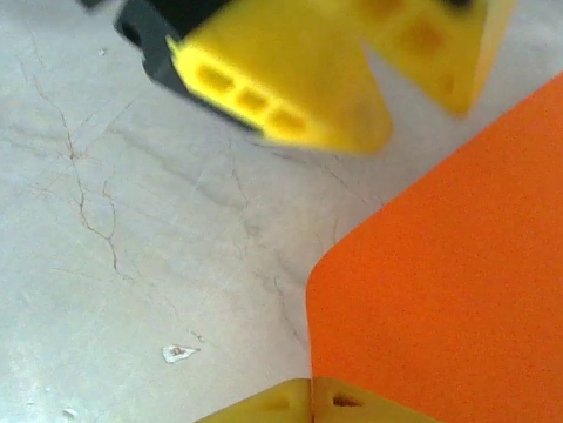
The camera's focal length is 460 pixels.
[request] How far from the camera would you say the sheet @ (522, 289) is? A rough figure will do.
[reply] The camera is 6 inches from the sheet @ (522, 289).
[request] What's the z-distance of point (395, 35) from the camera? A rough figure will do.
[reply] The camera is 3 inches from point (395, 35).
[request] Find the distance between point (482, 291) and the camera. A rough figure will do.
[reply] I'd estimate 6 inches.
